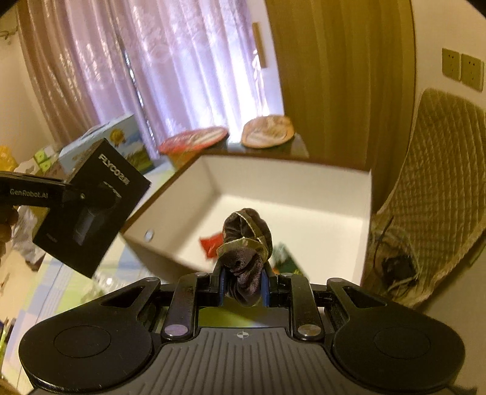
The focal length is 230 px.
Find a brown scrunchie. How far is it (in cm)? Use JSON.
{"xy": [247, 249], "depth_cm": 11.1}
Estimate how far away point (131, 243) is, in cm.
30.1
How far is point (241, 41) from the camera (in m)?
1.072
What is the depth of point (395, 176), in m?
0.783
